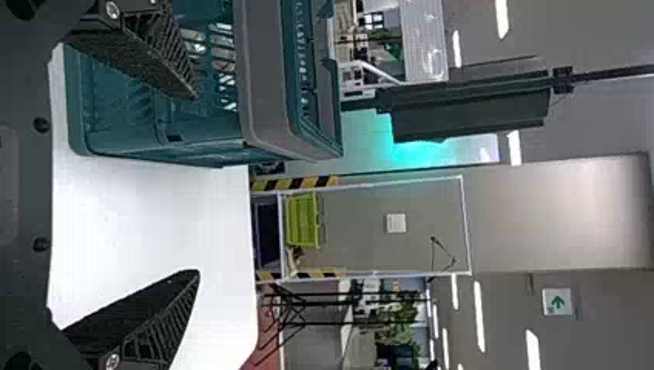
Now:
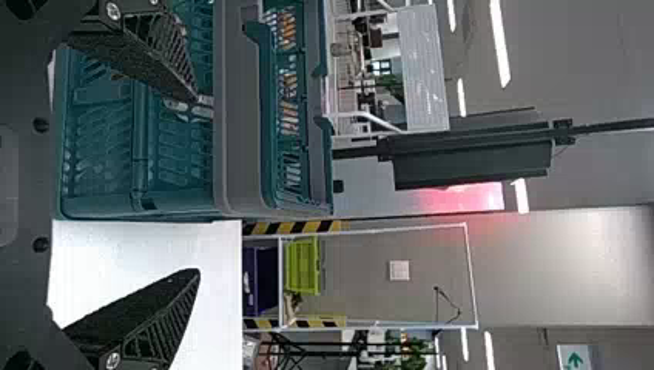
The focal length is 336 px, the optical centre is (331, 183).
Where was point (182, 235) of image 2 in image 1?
[196, 179]
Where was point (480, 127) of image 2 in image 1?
[479, 77]
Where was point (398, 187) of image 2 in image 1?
[397, 140]
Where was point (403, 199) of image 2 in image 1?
[398, 153]
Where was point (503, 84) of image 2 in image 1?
[501, 33]
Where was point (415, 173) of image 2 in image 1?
[414, 125]
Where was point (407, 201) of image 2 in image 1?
[402, 155]
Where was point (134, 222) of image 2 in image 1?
[153, 163]
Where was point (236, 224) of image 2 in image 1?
[244, 170]
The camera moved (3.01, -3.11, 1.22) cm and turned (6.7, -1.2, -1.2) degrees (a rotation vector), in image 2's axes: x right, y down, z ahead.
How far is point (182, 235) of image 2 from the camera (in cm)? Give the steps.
Same point in image 1: (196, 179)
Lens distortion: small
With the camera's turn undone = (196, 179) rotated by (-6.7, 1.2, 1.2) degrees = (203, 216)
Parallax in x = 203 - 182 = 21 px
Pixels from centre = 203 - 331 = -128 px
Depth = (focal length * move right - pixels from centre * move ahead) / parallax = (336 * 3.01 - (-128) * 1.22) / 21 = (1011.36 - (-156.16)) / 21 = 1167.52 / 21 = 55.6 cm
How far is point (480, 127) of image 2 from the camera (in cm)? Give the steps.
Same point in image 1: (479, 77)
Lens distortion: small
With the camera's turn undone = (479, 77) rotated by (-6.7, 1.2, 1.2) degrees = (485, 121)
Parallax in y = 121 - 127 = -6 px, too small to triangulate
Depth by eye ≈ 157.2 cm
